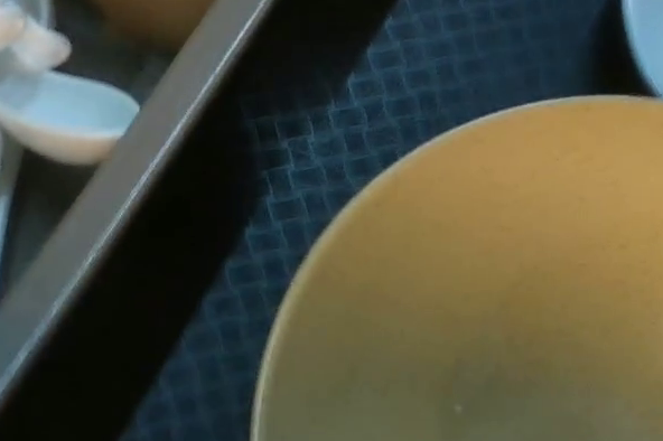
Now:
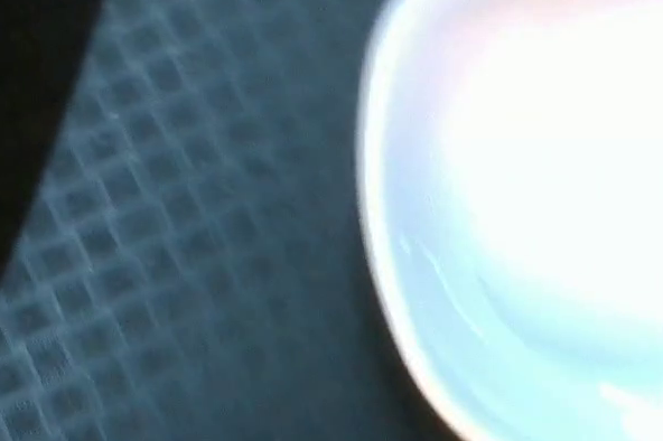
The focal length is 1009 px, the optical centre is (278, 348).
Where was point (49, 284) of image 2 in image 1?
[413, 10]
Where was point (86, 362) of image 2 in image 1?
[430, 56]
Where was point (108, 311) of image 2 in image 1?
[445, 30]
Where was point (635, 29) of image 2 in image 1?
out of view
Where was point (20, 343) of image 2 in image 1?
[393, 39]
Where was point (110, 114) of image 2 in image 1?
out of view
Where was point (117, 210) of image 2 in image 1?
out of view
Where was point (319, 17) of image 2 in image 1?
out of view
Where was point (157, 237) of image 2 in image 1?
out of view
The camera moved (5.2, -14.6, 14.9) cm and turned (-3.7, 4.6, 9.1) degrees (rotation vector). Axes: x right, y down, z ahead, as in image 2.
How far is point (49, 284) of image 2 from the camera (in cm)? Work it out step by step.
Match in image 1: (413, 10)
Lens distortion: small
With the camera's turn undone = (413, 10) rotated by (3.7, -4.6, -9.1) degrees = (273, -73)
Disparity in y = -73 − 284 = -357 px
Pixels from centre = -73 − 348 = -421 px
Depth = (focal length × move down − pixels from centre × move ahead) / disparity = (1009 × (-14.6) − (-421) × 14.9) / (-357) = (-14731.4 − (-6272.9)) / (-357) = -8458.5 / (-357) = 23.7 cm
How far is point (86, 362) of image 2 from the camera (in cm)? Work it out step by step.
Match in image 1: (430, 56)
Lens distortion: small
With the camera's turn undone = (430, 56) rotated by (3.7, -4.6, -9.1) degrees = (297, -28)
Disparity in y = -28 − 362 = -390 px
Pixels from centre = -28 − 348 = -376 px
Depth = (focal length × move down − pixels from centre × move ahead) / disparity = (1009 × (-14.6) − (-376) × 14.9) / (-390) = (-14731.4 − (-5602.4)) / (-390) = -9129 / (-390) = 23.4 cm
